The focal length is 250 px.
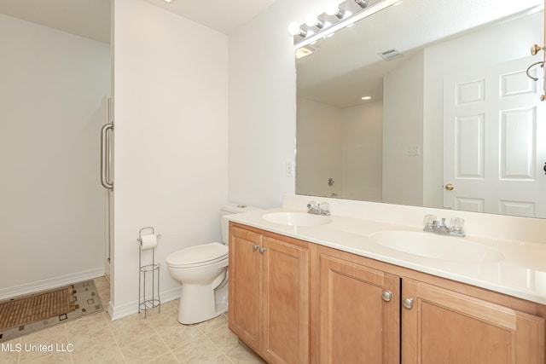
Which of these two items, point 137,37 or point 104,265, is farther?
point 104,265

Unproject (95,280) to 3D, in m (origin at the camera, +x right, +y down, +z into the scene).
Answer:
(-1.87, 1.04, 2.64)

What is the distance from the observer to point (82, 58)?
104 inches

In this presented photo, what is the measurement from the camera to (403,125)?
1408mm

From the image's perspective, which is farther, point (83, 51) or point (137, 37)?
point (83, 51)

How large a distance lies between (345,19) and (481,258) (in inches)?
61.2

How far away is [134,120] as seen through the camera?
2.01 m

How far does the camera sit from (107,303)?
84.4 inches

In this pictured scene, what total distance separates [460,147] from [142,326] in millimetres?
2311

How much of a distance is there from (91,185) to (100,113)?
0.79m

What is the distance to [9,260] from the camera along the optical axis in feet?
7.62

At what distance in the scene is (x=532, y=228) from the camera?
99 centimetres

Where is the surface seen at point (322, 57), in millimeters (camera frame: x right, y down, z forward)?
(360, -899, 1805)

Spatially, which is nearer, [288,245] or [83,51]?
[288,245]

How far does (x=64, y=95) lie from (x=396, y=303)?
3.33 meters

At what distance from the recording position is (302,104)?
6.26 ft

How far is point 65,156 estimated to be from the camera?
2582 millimetres

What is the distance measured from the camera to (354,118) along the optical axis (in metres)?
1.62

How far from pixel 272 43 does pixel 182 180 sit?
56.8 inches

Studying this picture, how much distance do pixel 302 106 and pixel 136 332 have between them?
2.03 m

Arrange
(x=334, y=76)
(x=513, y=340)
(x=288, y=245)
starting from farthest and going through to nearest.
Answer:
(x=334, y=76) > (x=288, y=245) > (x=513, y=340)

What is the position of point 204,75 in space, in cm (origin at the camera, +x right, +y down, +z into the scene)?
(-67, -104, 244)

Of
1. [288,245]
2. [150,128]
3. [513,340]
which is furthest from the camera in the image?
[150,128]
